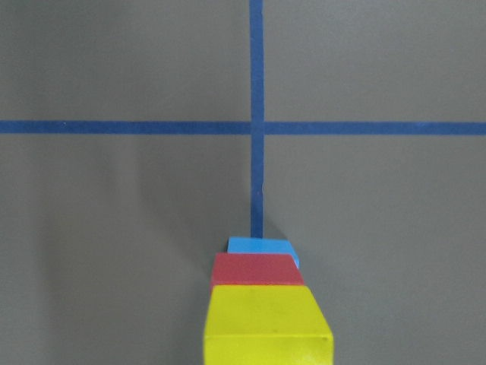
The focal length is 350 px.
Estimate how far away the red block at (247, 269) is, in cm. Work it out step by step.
Actual size ≈ 4.6 cm
Edges: (212, 271), (296, 267)
Size in the image = sqrt((296 - 212)^2 + (271 - 267)^2) = 84 px
Depth = focal length * actual size / size in the image = 350 * 4.6 / 84 = 19.2 cm
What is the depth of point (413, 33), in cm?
26.2
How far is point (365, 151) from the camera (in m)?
0.271
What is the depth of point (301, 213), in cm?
27.7
